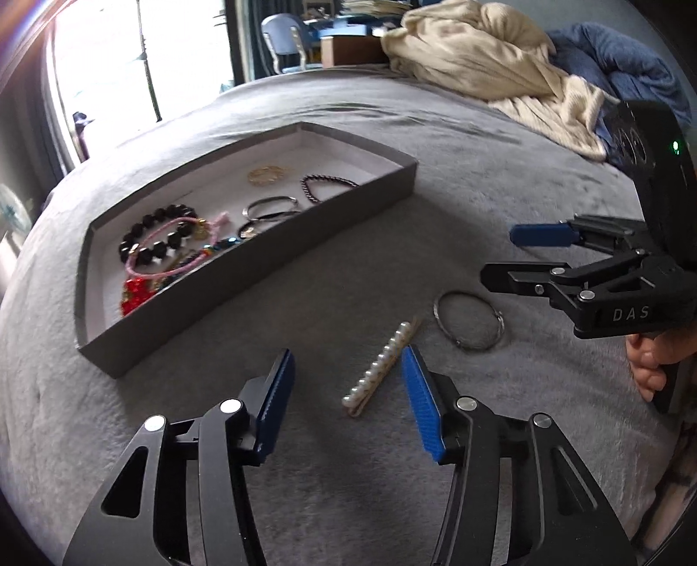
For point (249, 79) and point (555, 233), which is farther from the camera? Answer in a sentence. Checking point (249, 79) against point (555, 233), the farther from the camera turns out to be point (249, 79).
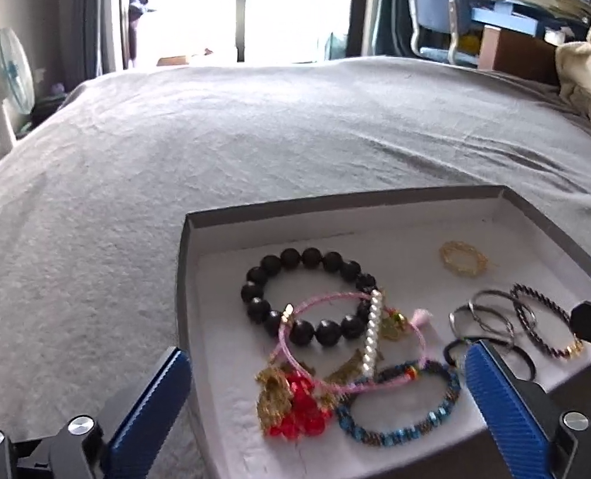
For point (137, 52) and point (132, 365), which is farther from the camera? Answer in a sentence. Checking point (137, 52) against point (132, 365), the farther from the camera turns out to be point (137, 52).
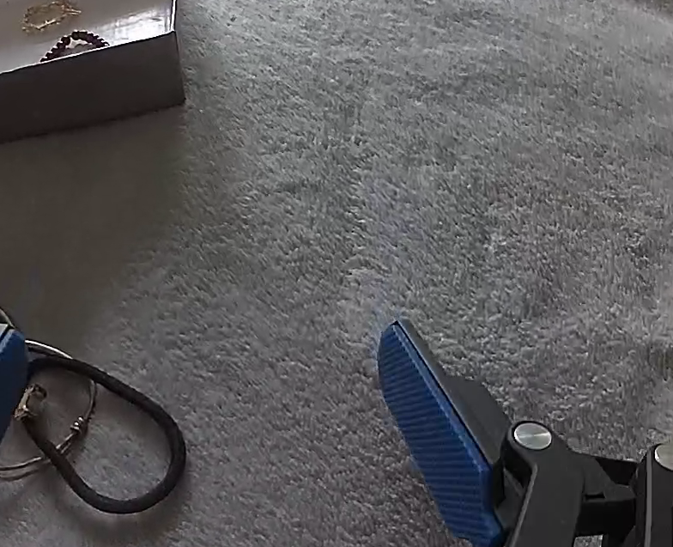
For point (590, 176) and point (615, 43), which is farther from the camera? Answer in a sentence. Checking point (590, 176) against point (615, 43), the farther from the camera turns out to be point (615, 43).
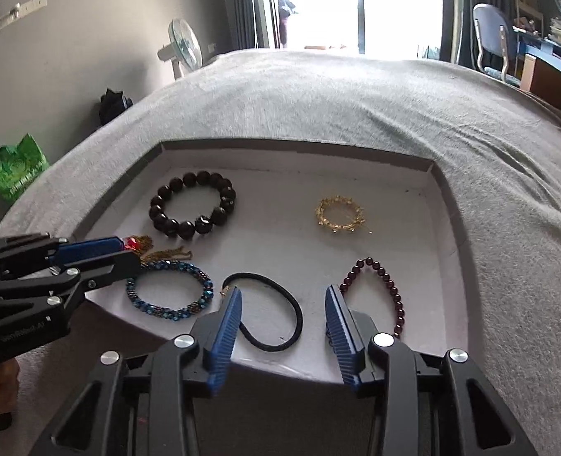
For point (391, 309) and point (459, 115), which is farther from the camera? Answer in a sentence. Checking point (391, 309) against point (459, 115), the farther from the camera turns out to be point (459, 115).
